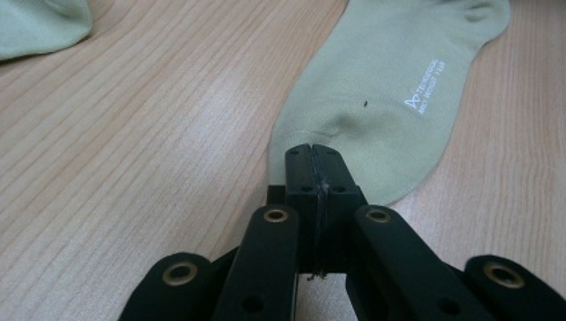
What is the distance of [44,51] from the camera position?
135 millimetres

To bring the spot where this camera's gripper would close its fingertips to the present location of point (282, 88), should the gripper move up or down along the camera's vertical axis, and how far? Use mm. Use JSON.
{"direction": "up", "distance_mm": 42}

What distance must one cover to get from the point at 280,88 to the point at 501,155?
105 mm

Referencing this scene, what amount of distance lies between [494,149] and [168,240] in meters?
0.144

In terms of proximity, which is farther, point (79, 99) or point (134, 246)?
point (79, 99)

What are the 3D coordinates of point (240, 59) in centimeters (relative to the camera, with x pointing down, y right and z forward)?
(-5.1, -2.1, 14.5)

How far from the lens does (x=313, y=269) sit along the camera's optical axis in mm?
77

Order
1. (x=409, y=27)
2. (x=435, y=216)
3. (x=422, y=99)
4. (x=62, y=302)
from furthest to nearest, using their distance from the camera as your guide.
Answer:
(x=409, y=27)
(x=422, y=99)
(x=435, y=216)
(x=62, y=302)

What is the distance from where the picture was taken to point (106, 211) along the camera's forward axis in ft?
0.337

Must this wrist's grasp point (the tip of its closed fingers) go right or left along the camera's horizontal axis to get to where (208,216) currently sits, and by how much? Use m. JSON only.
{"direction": "left", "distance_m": 0.037}

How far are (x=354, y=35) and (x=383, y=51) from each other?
0.019m

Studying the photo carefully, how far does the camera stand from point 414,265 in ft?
0.179

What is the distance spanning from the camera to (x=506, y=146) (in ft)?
0.436

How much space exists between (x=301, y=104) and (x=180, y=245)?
74mm

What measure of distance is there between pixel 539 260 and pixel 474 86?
87 millimetres

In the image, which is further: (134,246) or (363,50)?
(363,50)

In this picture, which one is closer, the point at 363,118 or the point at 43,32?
the point at 363,118

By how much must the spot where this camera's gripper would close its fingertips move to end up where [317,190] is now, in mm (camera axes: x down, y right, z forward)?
(0, -1, -37)

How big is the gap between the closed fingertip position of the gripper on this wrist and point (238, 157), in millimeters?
30

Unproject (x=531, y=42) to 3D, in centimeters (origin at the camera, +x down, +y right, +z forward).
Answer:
(-7.2, 15.0, 17.4)

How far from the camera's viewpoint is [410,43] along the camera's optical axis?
15.7cm

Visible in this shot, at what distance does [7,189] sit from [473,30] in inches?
9.22

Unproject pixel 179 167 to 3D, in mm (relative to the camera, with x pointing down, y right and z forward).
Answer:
(3, -41, 114)

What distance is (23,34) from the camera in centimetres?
13.5

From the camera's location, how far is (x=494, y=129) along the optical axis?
0.451 feet

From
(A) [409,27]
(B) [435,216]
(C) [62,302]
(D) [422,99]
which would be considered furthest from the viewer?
(A) [409,27]

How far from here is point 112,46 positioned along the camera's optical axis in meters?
0.142
